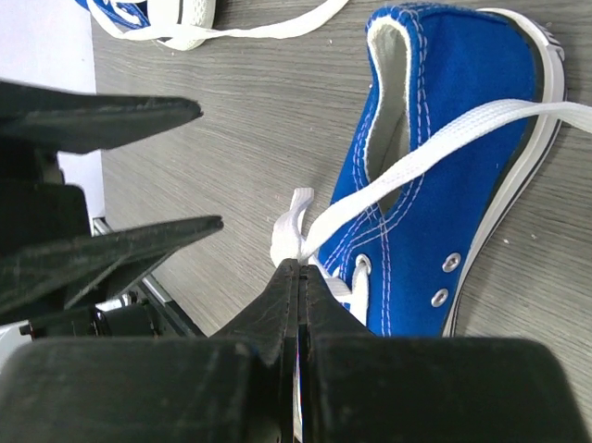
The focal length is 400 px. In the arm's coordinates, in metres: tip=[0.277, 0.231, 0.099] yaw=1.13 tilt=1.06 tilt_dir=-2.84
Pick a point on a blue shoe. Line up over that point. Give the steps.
Blue shoe: pixel (459, 58)
Where the gripper would land: (350, 255)
Gap right in the picture ≈ 0.045 m
Gap up in the picture ≈ 0.070 m
Picture right, in the arm's axes = (cos(yaw), sin(yaw)) = (cos(1.13), sin(1.13)) = (0.427, 0.904)
Picture up, in the arm's axes = (-sin(yaw), cos(yaw)) = (-0.904, 0.427)
Move = gap right * picture right + gap up * picture up = 0.045 * (0.427, 0.904) + 0.070 * (-0.904, 0.427) = (-0.044, 0.071) m
New position = tip + move = (0.277, 0.231) + (-0.044, 0.071) = (0.233, 0.302) m
Length of the move = sqrt((-0.044)^2 + 0.071^2) = 0.084 m
Lined up before moving (within 0.02 m)? 0.084 >= 0.02, so no
